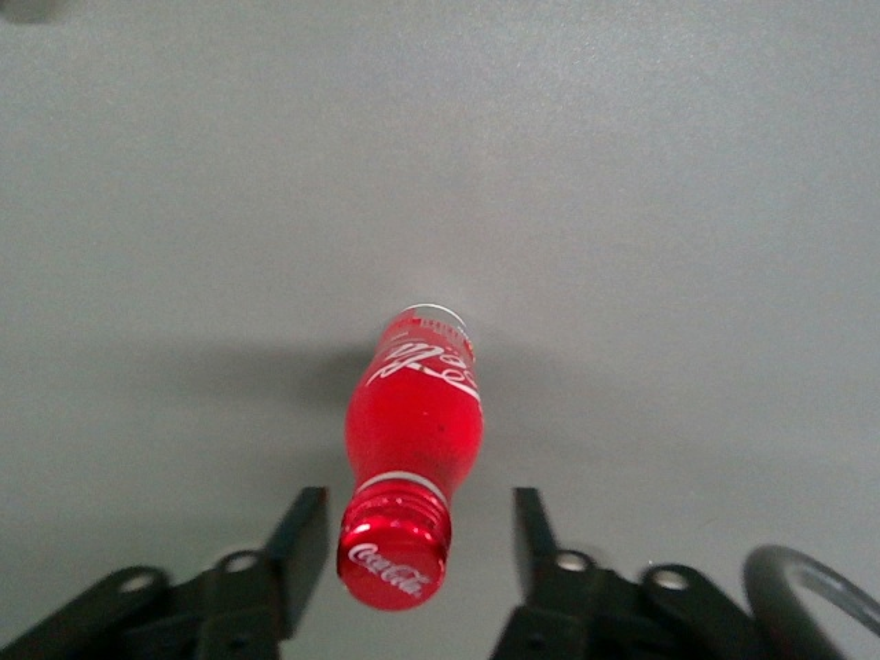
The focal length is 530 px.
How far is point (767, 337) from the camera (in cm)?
30.4
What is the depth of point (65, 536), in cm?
32.6
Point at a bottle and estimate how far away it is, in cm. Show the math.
Pixel: (413, 413)
Edge pixels: (347, 454), (473, 461)
Size in the image = sqrt((473 - 347)^2 + (461 - 454)^2) = 126 px
Physical size ≈ 3.7 cm
Distance from the camera = focal length * physical size / size in the image = 530 * 3.7 / 126 = 15.6 cm
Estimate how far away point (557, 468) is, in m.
0.32
